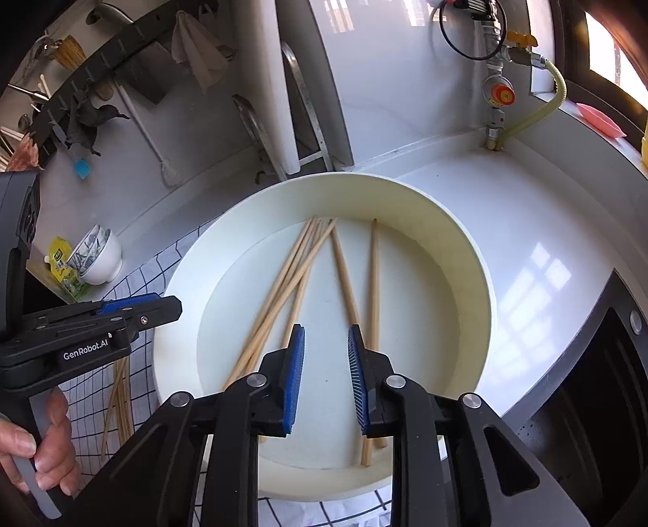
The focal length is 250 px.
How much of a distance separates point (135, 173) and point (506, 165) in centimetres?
72.5

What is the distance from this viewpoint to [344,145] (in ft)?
0.986

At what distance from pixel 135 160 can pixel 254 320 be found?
0.454 meters

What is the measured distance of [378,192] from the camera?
239 millimetres

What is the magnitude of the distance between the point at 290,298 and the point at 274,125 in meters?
0.192

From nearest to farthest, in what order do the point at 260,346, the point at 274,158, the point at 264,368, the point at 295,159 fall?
the point at 264,368
the point at 260,346
the point at 295,159
the point at 274,158

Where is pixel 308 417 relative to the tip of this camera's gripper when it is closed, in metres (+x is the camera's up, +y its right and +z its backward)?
(-0.075, -0.014, -0.045)

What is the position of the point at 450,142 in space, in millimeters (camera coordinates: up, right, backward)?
(221, 207, -329)

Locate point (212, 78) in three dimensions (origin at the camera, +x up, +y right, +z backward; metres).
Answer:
(0.302, -0.171, -0.259)

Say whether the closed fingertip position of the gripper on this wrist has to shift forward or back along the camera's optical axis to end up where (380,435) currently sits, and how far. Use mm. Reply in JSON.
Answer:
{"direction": "back", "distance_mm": 65}

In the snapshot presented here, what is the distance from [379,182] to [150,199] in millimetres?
506

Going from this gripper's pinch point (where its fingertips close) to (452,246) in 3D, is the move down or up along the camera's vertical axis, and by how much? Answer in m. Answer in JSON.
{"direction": "up", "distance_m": 0.062}

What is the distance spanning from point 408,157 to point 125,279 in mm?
529

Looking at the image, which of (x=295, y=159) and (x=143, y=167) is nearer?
(x=295, y=159)

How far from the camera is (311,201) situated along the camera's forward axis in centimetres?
27.7

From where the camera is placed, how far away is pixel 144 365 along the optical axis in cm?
26.9

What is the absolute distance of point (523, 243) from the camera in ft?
0.765

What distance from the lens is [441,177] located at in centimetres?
32.5

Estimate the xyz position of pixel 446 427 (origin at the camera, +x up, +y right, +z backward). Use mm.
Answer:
(-50, 40, -63)

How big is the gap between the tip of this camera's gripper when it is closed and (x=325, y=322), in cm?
8.9

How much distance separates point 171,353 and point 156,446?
180 millimetres

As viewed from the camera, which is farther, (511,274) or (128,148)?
(128,148)

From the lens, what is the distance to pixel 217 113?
383 mm

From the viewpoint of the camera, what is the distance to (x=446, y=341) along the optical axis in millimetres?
182

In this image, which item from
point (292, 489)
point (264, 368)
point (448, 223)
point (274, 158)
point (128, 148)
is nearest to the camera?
point (264, 368)

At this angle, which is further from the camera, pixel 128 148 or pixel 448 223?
pixel 128 148

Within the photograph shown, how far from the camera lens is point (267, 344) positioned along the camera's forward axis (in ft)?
0.719
